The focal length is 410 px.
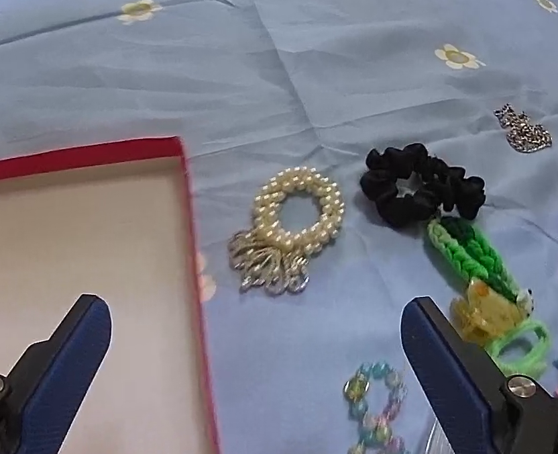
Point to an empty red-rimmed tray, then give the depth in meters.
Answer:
[34, 164], 0.247 meters

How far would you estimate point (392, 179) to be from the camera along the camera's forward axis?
26.3 cm

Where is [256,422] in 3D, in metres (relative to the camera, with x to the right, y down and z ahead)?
(-0.010, 0.098, 0.191)

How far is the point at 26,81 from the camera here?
31.4cm

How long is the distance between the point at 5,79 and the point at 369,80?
34.1 centimetres

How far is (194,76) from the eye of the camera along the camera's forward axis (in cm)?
32.3

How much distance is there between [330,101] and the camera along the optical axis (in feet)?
1.034

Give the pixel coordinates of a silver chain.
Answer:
[524, 134]

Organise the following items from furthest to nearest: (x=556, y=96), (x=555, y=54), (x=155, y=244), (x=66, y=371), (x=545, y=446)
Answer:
(x=555, y=54) > (x=556, y=96) > (x=155, y=244) > (x=66, y=371) > (x=545, y=446)

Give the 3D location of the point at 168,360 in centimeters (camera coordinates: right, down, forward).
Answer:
(-5.7, 7.1, 20.4)

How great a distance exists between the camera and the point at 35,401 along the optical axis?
2.63 inches

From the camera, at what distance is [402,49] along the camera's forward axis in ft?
1.188

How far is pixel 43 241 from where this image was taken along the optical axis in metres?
0.234

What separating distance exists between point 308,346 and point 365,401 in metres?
0.043

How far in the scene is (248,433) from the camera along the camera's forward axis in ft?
0.616

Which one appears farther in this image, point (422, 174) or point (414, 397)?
point (422, 174)

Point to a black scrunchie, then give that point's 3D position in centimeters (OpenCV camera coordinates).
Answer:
[416,188], at (9.1, -2.4, 26.2)

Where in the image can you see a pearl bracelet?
(299, 211)

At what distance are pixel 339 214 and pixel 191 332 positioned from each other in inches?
4.45

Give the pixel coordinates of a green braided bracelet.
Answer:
(470,252)

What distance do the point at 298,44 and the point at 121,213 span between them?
0.729 ft

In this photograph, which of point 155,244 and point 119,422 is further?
point 155,244
